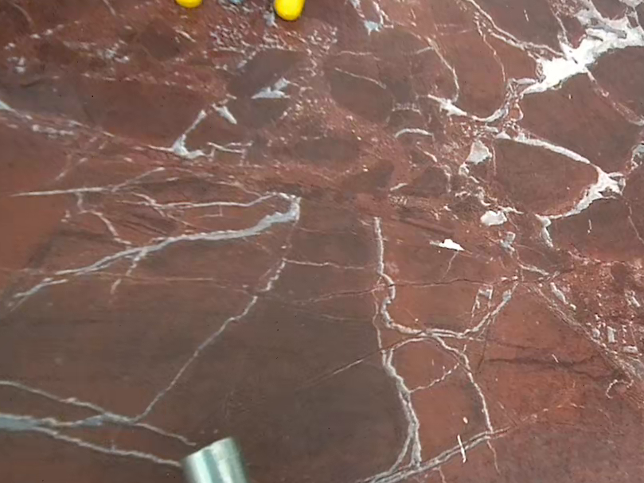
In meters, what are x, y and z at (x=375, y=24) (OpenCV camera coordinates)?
(0.028, -0.096, 0.264)

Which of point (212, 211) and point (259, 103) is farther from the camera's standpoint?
point (259, 103)

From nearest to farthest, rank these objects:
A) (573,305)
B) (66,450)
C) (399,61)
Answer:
1. (66,450)
2. (573,305)
3. (399,61)

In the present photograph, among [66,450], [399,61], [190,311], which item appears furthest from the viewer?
[399,61]

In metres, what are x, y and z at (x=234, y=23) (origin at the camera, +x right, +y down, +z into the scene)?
(-0.032, -0.085, 0.250)

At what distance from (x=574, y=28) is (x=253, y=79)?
184 millimetres

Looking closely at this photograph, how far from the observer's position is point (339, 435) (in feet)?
0.630

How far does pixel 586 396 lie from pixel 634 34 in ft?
0.712

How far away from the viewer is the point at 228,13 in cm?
25.1

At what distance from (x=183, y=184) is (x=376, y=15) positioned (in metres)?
0.120

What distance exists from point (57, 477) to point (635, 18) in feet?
1.162

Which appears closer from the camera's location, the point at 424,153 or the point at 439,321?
the point at 439,321

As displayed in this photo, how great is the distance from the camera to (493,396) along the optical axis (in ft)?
0.669

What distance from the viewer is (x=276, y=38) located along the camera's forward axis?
251 millimetres

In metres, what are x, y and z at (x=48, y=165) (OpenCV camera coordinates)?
(-0.087, -0.023, 0.216)

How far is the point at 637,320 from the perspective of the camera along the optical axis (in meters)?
0.225

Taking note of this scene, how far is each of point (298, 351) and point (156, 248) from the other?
0.193ft

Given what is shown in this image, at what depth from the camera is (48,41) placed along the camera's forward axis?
23.3 centimetres

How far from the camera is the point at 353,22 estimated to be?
0.262 metres

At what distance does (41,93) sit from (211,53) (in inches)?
2.34

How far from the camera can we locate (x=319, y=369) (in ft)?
0.657

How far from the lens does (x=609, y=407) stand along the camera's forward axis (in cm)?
20.8

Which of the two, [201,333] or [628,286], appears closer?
[201,333]
